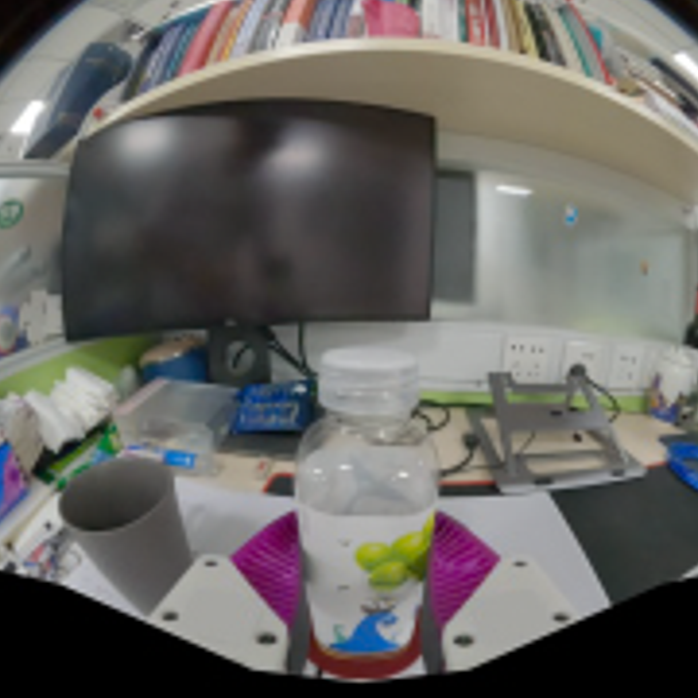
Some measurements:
the point at (350, 168) z distance from camera (mm) = 414
distance camera to the grey cylindrical cup (mm) = 119
depth reading for the dark computer monitor at pixel (250, 219) (mm) = 408
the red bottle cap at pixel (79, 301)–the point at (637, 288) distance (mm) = not found
